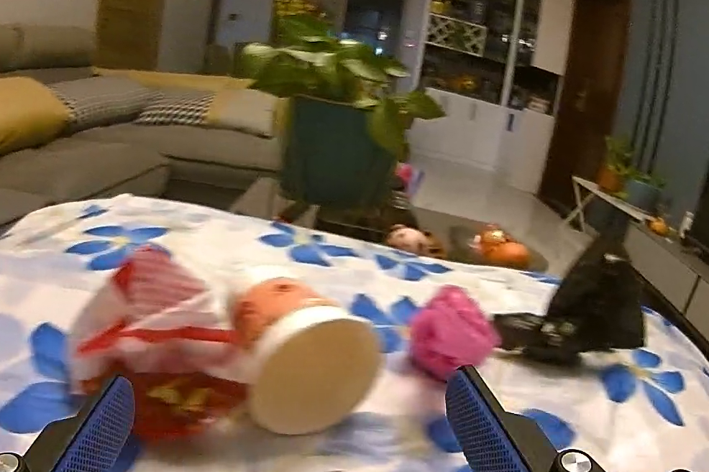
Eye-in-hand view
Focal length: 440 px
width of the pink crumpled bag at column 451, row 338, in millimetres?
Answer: Maybe 59 mm.
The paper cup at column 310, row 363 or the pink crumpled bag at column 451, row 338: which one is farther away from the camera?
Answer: Probably the pink crumpled bag.
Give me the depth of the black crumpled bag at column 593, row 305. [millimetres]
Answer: The depth is 264 mm.
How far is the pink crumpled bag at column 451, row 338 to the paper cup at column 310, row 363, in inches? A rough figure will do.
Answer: 4 in or so.
